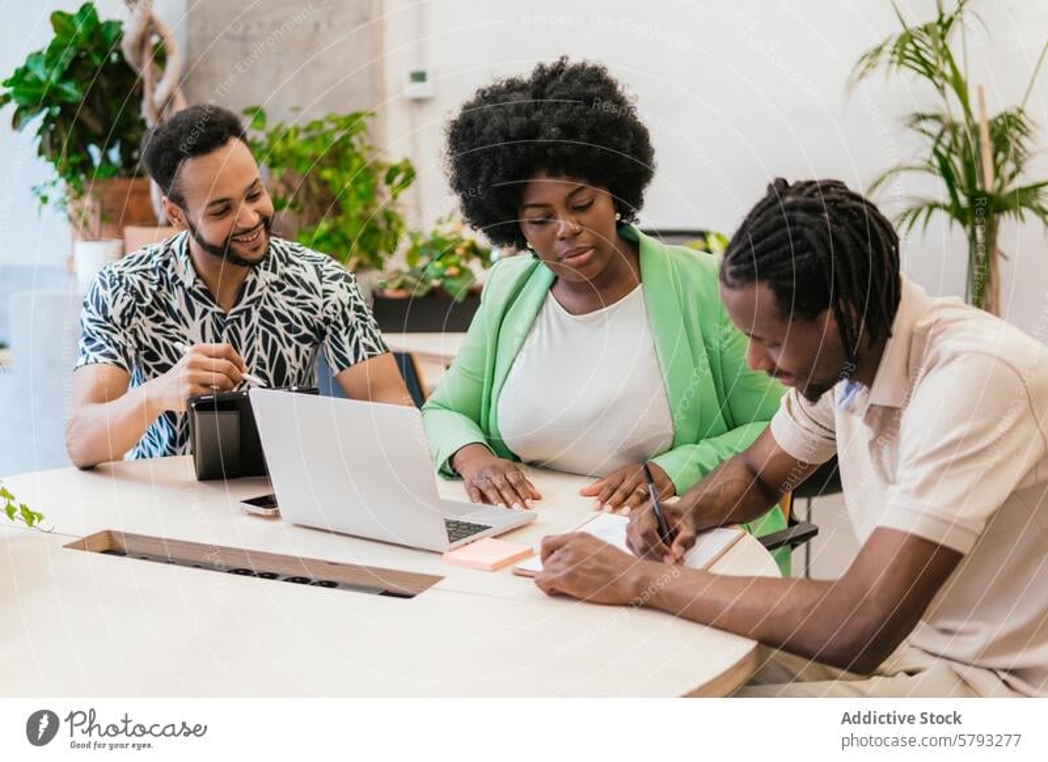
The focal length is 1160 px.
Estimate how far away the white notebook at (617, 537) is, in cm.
157.5
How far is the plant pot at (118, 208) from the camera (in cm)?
385.7
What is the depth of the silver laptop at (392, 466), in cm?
154.7
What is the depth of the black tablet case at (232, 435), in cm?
190.0
